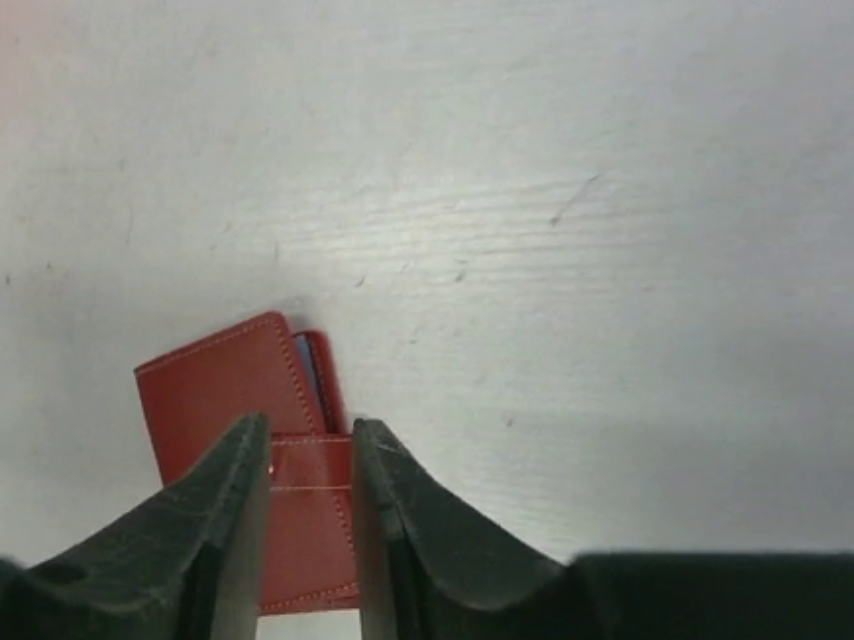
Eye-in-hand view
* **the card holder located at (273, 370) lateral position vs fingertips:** 1.5 centimeters to the left
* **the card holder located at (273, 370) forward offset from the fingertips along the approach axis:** 8.9 centimeters
